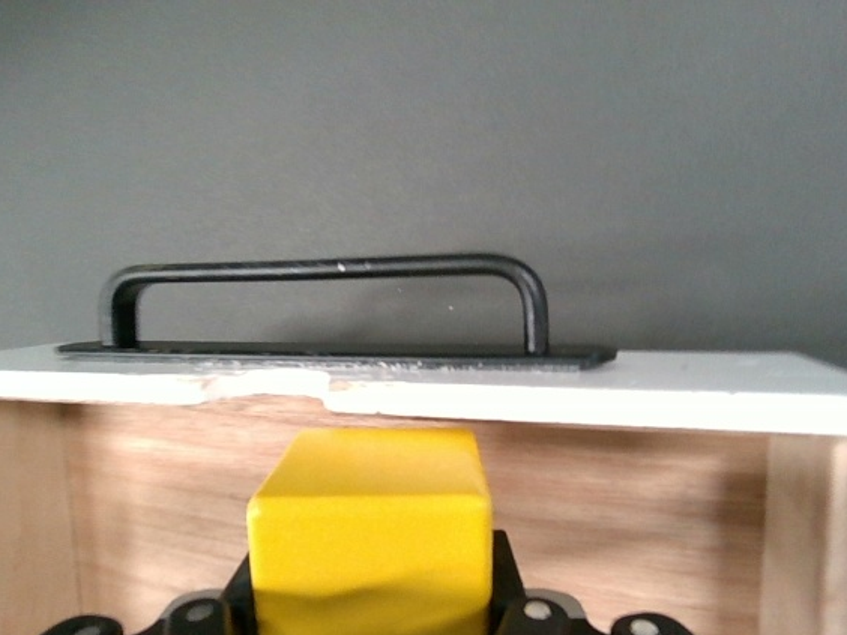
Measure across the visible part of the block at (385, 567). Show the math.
Physical size ≈ 4.9 cm
Endpoints: (251, 567), (490, 567)
Apparent size = 490 − 251 = 239 px
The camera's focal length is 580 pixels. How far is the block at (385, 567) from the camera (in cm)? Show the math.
Distance from the camera = focal length × physical size / apparent size = 580 × 4.9 / 239 = 11.9 cm
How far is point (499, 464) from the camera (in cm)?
22.7
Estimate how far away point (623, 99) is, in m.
0.277
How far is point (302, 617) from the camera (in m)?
0.119
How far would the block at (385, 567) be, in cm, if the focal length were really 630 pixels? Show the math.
Distance from the camera = focal length × physical size / apparent size = 630 × 4.9 / 239 = 12.9 cm
